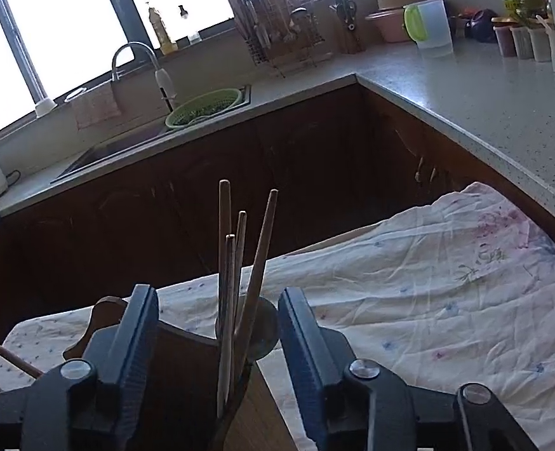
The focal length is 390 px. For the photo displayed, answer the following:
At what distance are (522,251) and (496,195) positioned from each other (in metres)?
0.11

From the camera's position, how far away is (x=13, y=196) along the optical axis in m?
1.41

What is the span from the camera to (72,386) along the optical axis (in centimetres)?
6.7

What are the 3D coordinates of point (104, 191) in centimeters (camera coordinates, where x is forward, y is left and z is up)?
(124.9, 59.1, 11.3)

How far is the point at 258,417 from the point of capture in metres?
0.19

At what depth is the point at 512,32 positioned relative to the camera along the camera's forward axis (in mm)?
709

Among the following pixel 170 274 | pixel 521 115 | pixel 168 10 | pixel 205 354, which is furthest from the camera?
pixel 168 10

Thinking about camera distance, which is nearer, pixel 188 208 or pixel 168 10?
pixel 188 208

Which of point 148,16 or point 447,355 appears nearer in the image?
point 447,355

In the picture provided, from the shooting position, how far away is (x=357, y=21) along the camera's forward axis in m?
1.40

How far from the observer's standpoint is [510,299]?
1.062 feet

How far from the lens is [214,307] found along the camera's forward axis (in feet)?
1.52

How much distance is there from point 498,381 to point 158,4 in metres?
1.90

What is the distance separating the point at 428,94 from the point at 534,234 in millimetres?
443

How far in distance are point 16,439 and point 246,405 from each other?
0.14 m

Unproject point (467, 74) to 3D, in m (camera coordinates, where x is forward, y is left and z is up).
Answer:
(0.762, -0.442, 0.324)

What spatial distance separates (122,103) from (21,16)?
2.807ft

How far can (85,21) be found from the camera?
1.60 meters

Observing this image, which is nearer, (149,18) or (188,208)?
(188,208)

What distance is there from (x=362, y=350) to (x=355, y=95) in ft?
3.16

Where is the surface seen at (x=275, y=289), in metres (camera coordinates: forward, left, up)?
(0.458, 0.002, -0.075)

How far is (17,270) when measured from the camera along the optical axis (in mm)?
1295

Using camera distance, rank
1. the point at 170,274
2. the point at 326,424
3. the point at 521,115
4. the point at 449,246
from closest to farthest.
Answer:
the point at 326,424
the point at 449,246
the point at 521,115
the point at 170,274
